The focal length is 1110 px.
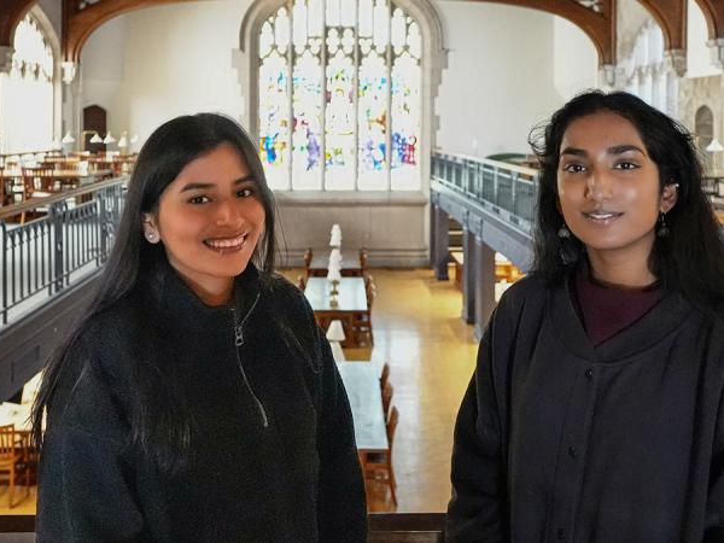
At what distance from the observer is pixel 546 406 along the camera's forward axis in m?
1.49

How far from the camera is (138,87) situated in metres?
20.0

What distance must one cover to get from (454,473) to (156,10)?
64.0 ft

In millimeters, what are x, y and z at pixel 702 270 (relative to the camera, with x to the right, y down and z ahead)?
(467, -1, 1517)

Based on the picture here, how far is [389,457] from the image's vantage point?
25.0 ft

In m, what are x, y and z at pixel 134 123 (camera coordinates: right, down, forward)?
(-4.07, -2.65, 20.08)

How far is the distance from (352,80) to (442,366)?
916 centimetres

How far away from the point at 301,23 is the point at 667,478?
19.4 meters

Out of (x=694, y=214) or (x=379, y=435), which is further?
(x=379, y=435)

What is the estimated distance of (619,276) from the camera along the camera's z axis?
5.15 feet

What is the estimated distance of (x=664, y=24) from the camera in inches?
581

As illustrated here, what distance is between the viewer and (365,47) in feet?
66.4

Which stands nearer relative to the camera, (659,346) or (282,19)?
(659,346)

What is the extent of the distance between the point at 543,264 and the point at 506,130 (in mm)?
18998

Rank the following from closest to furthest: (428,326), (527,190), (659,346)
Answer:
(659,346) < (527,190) < (428,326)

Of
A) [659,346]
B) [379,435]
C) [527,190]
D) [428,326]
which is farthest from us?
[428,326]

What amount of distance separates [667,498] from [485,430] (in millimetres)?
273

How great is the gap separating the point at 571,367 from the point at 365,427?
627 centimetres

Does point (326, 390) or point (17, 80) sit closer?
point (326, 390)

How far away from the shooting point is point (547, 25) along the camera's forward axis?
20.2m

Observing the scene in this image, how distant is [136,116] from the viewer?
2006cm

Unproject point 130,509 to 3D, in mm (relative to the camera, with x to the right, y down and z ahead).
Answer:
(-279, 288, 1355)

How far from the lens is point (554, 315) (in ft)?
5.05
